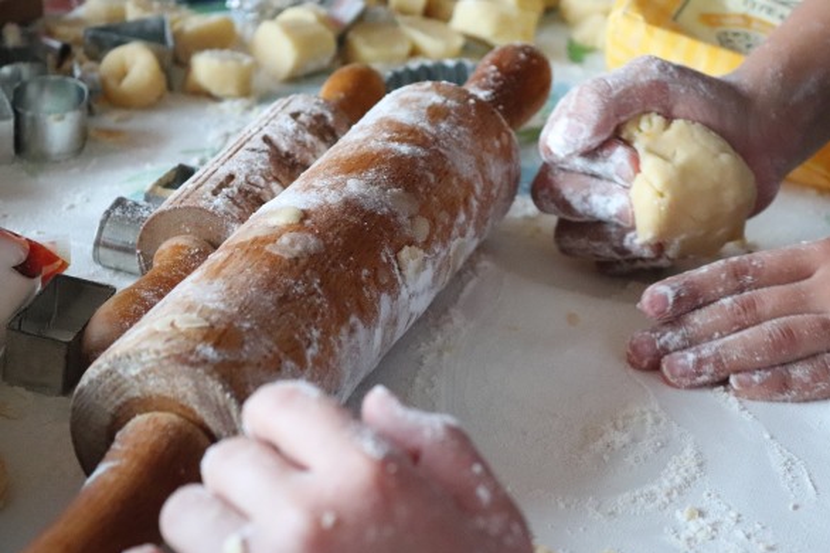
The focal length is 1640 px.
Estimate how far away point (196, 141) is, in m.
1.042
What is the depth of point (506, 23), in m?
1.184
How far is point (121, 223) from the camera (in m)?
0.882
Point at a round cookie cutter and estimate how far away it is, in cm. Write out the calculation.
Pixel: (50, 118)
Edge pixels: (44, 160), (55, 75)
Span in the image = sqrt((55 - 44)^2 + (160 - 75)^2) = 86 px
Actual span ≈ 5.2 cm
Distance from the camera = focal length * actual span / span in the image = 1640 * 5.2 / 86 = 99.2 cm
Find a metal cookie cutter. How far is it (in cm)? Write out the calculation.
Pixel: (132, 221)
Edge pixels: (99, 264), (180, 163)
Span in the image = sqrt((180 - 99)^2 + (264 - 163)^2) = 129 px
Actual span ≈ 7.0 cm
Distance from the camera = focal length * actual span / span in the image = 1640 * 7.0 / 129 = 89.0 cm
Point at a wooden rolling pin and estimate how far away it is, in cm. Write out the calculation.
Pixel: (232, 192)
Edge pixels: (82, 336), (368, 67)
Span in the image = sqrt((368 - 82)^2 + (336 - 67)^2) = 393 px
Actual span ≈ 20.9 cm
Distance from the camera = focal length * actual span / span in the image = 1640 * 20.9 / 393 = 87.2 cm
